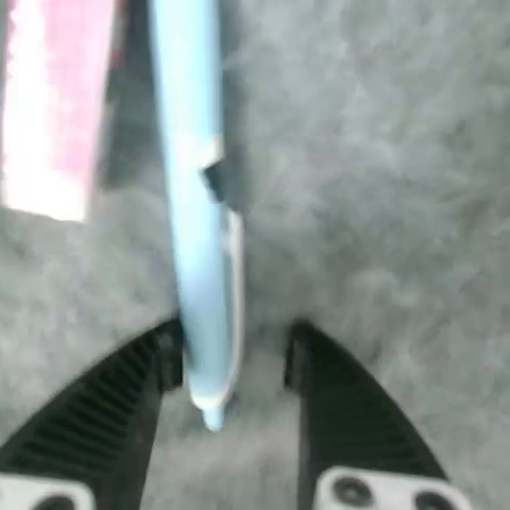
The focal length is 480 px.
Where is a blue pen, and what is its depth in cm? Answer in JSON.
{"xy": [190, 159], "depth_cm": 9.6}
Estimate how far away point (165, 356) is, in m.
0.114
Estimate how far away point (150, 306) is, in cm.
11.7
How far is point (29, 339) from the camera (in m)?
0.122
